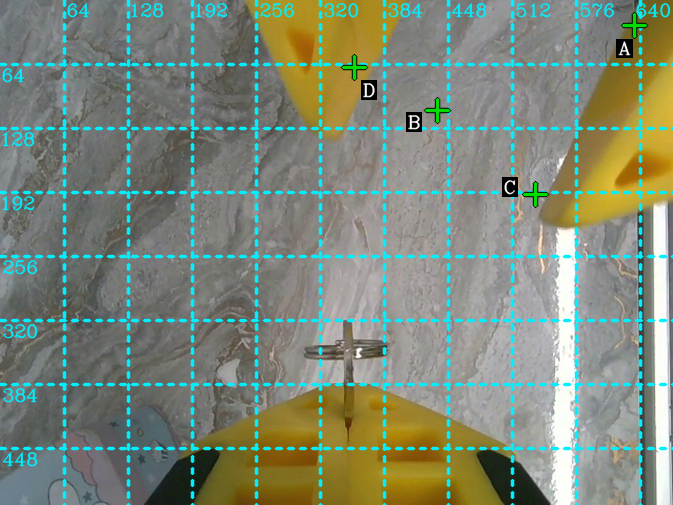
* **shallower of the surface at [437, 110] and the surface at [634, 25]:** surface at [634, 25]
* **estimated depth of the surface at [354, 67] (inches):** 3.1
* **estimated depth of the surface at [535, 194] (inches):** 11.9
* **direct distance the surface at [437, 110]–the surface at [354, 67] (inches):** 10.4
